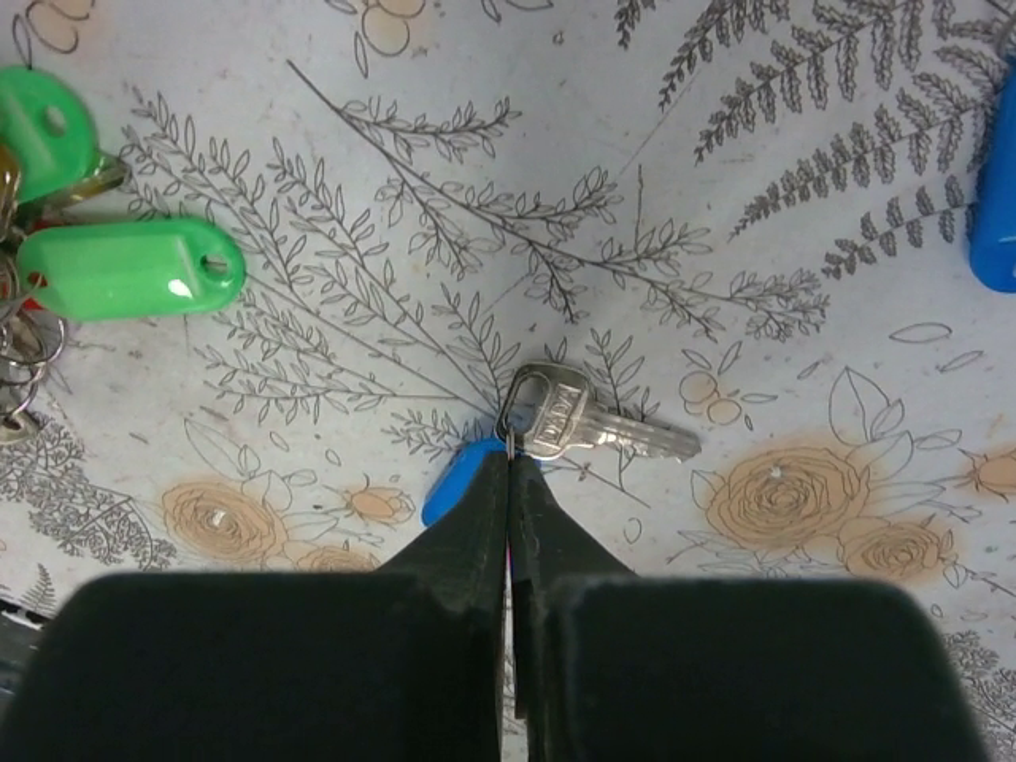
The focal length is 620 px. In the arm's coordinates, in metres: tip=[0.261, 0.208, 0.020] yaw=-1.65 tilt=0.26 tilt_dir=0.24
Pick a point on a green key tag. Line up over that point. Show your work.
Green key tag: at (118, 270)
Spot straight below the gripper: (516, 425)
Offset right in the image ≈ -0.088 m
Offset up in the image ≈ 0.045 m
Image right, in the arm's axes = (cos(yaw), sin(yaw)) = (cos(-1.65), sin(-1.65)) = (-0.079, -0.997)
Image up, in the arm's axes = (-sin(yaw), cos(yaw)) = (0.997, -0.079)
Move = offset right * image right + offset up * image up = -0.088 * (-0.079, -0.997) + 0.045 * (0.997, -0.079) = (0.052, 0.084) m
New position = tip + move = (0.261, 0.208) + (0.052, 0.084) = (0.313, 0.292) m
Distance to move = sqrt(0.052^2 + 0.084^2) = 0.099 m
Already lined up (within 0.02 m)? 0.099 >= 0.02, so no
